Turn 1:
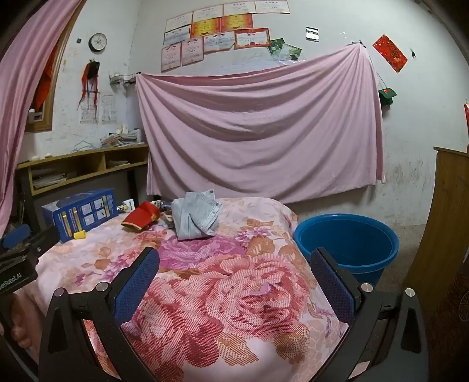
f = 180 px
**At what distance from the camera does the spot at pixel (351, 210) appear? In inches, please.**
Depth: 47.0 in.

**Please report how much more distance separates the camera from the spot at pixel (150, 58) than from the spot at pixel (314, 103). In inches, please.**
The spot at pixel (150, 58) is farther by 6.4 in.

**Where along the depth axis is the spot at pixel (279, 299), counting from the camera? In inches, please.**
It's about 6.0 in away.

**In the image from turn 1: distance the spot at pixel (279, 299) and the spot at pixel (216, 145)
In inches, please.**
Looks like 47.0 in.

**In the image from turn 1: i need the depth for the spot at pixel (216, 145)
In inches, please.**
49.0 in from the camera.

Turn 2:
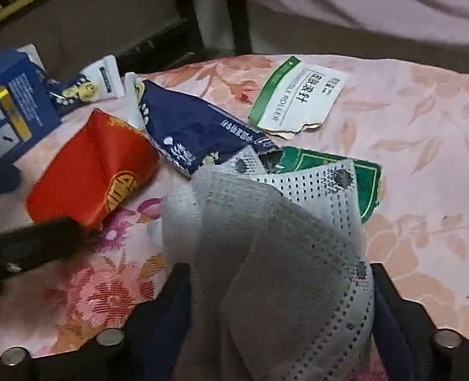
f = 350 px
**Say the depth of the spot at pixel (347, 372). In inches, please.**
About 3.3 in from the camera.

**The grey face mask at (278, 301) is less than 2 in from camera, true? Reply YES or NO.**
NO.

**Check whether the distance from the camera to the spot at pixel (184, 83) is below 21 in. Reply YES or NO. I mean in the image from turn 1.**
NO.

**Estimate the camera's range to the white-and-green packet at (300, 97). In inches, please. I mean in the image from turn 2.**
It's about 9.0 in away.

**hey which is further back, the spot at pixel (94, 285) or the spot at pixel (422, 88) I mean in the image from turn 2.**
The spot at pixel (422, 88) lies farther out.

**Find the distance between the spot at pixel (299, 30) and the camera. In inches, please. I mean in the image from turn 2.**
I'd estimate 46.1 in.

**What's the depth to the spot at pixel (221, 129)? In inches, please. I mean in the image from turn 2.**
6.7 in or so.

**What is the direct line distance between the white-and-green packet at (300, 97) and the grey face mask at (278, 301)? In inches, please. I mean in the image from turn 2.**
Approximately 6.8 in.

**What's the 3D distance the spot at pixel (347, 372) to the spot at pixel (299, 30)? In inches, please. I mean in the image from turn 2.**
I get 50.2 in.

